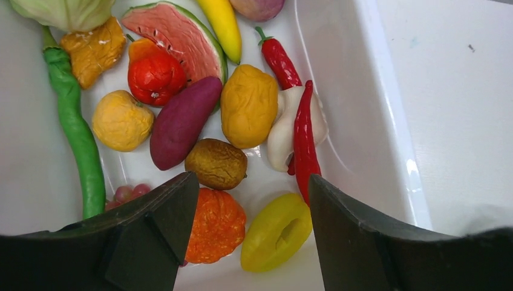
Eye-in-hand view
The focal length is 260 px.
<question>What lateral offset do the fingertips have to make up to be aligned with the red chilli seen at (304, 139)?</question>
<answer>4.8 cm to the right to line up with the red chilli seen at (304, 139).</answer>
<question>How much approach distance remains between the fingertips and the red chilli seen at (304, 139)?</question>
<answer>9.3 cm or so.</answer>
